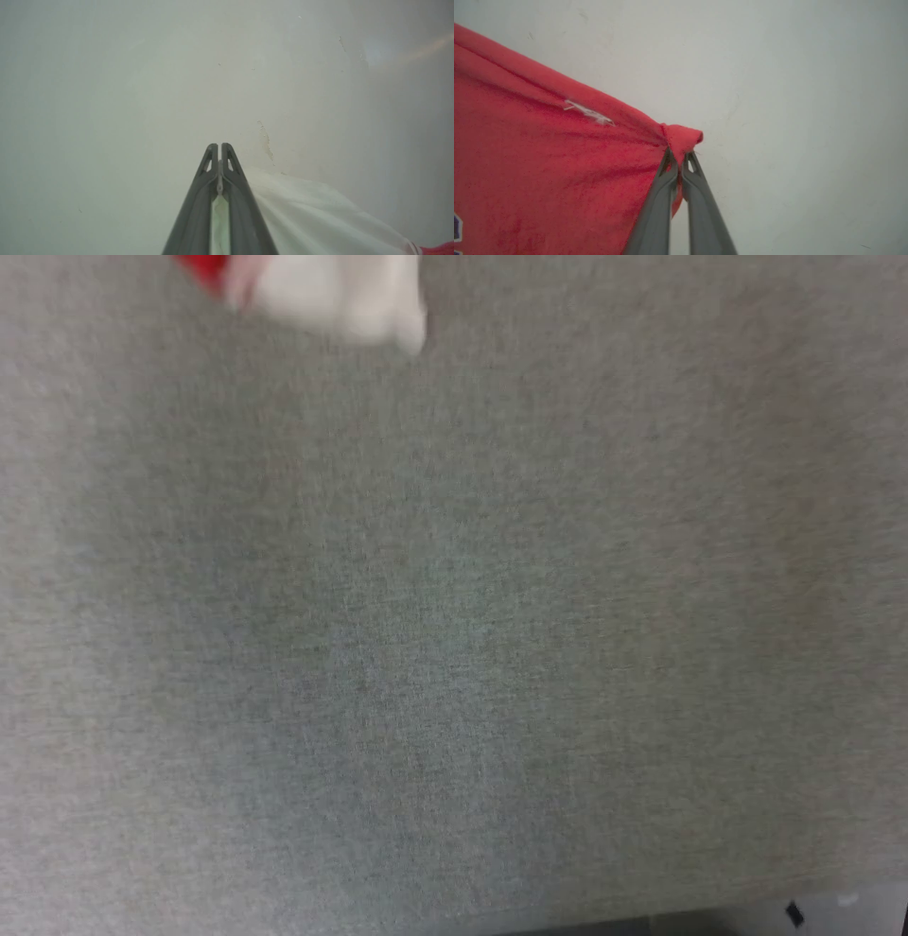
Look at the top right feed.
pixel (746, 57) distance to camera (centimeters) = 19.5
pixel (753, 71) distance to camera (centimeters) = 19.9
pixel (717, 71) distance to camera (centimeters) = 19.7
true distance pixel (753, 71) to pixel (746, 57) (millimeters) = 18
